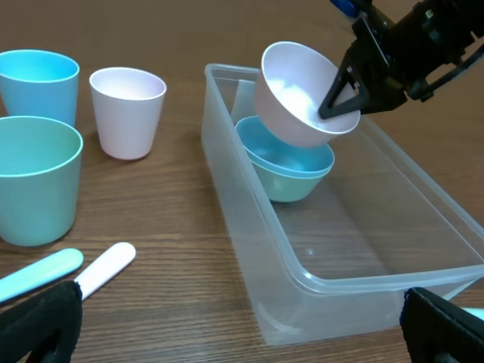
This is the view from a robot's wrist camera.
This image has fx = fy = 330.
Q1. Compute the distance along the gripper's forward axis from the finger tips to the white cup at (127, 90). Reply in plain English.
A1. About 12.1 in along the axis.

Q2. Compute the distance along the gripper's forward axis from the finger tips to the container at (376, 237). Reply in plain English.
A2. About 9.3 in along the axis.

Q3. What is the lateral distance, with direction, from the gripper tips to the white cup at (127, 90)? Reply in plain English.
A3. Estimate: 5.2 in to the left.

Q4. Quick one: is the container leftward of the tool tip? True or false?
A4. False.

